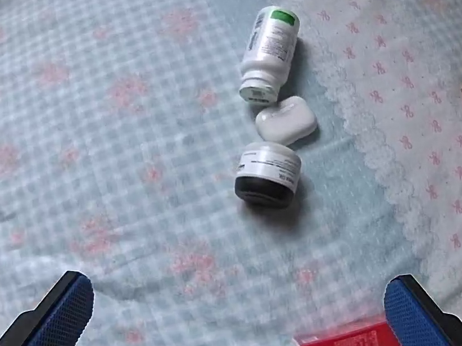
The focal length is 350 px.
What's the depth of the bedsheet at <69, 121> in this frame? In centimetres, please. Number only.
35.4
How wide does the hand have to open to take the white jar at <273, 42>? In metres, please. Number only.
0.046
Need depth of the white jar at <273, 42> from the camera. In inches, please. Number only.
13.1
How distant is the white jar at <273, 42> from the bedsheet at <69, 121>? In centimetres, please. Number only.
23.7
